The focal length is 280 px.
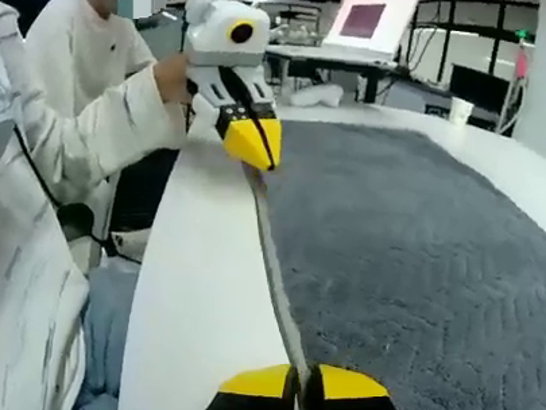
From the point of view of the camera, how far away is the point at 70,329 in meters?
0.224

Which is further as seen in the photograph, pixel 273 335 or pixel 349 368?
pixel 273 335

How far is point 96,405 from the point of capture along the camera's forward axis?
0.675ft

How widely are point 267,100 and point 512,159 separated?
65.9 cm

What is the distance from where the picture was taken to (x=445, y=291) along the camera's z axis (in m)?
0.154

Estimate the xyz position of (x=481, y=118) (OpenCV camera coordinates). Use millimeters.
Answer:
(1903, -878, 2057)

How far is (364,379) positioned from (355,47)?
76.2 centimetres

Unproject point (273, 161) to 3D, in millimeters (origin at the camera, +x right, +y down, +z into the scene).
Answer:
(0, -38, 245)

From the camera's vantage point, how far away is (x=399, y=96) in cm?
217.9

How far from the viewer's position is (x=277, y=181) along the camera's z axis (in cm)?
26.7

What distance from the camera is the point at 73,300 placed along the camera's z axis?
0.816 feet

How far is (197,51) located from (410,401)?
0.294 meters

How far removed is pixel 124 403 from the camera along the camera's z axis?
0.093 meters

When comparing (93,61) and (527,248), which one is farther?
(93,61)

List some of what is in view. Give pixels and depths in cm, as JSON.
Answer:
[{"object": "monitor", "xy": [366, 15], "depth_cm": 62.2}, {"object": "table", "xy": [192, 290], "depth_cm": 15.7}, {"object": "towel", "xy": [441, 265], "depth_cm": 17.7}]

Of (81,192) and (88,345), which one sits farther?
(81,192)

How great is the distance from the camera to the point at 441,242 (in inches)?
7.93

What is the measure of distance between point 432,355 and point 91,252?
0.536m
